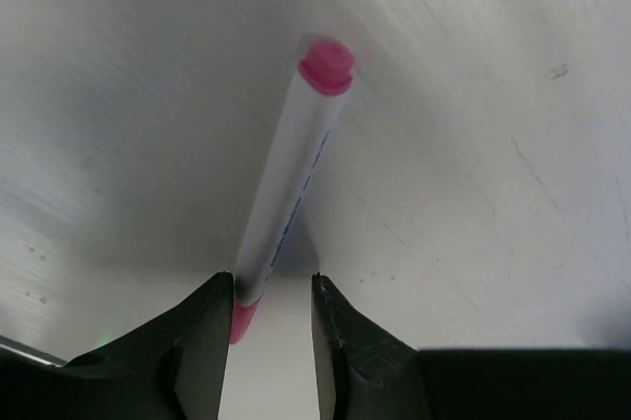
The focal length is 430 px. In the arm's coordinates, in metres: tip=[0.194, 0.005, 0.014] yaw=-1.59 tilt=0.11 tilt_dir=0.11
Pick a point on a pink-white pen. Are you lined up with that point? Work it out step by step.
Pink-white pen: at (321, 83)
Spot straight below the gripper: (271, 274)
Error right in the picture ≈ 0.015 m
Error up in the picture ≈ 0.072 m
Picture right, in the arm's axes = (cos(yaw), sin(yaw)) = (cos(-1.59), sin(-1.59)) = (-0.019, -1.000)
Picture up, in the arm's axes = (-sin(yaw), cos(yaw)) = (1.000, -0.019)
Move = error right × picture right + error up × picture up = 0.015 × (-0.019, -1.000) + 0.072 × (1.000, -0.019) = (0.072, -0.016) m
New position = tip + move = (0.194, 0.005) + (0.072, -0.016) = (0.266, -0.011) m
Length of the move = √(0.072² + (-0.016)²) = 0.074 m
Lined up (within 0.02 m)? 0.074 ≥ 0.02, so no
